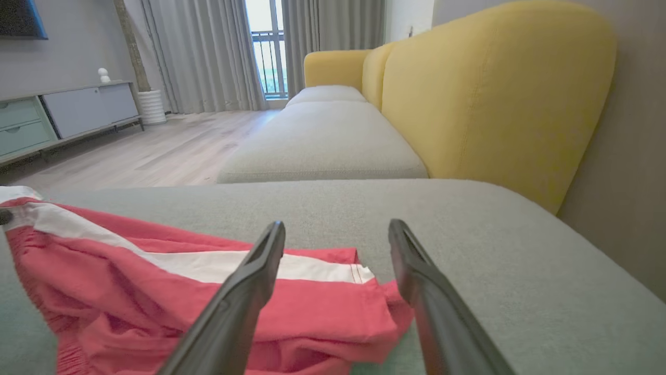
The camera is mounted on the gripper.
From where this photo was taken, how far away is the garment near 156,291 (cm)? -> Approx. 16.8 centimeters.
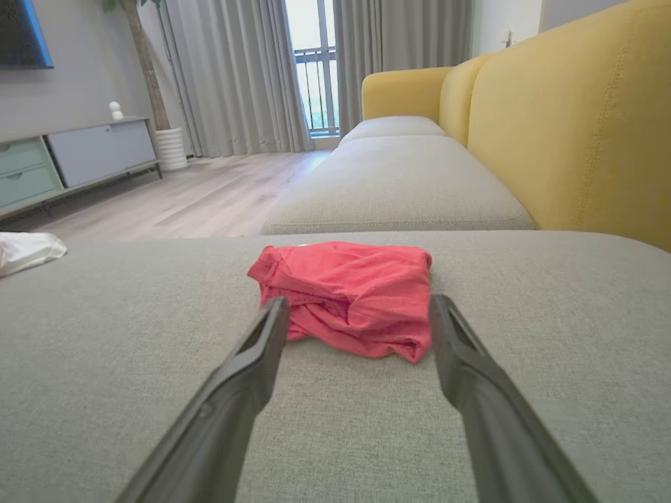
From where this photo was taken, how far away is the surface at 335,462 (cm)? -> Approx. 18.7 centimeters.
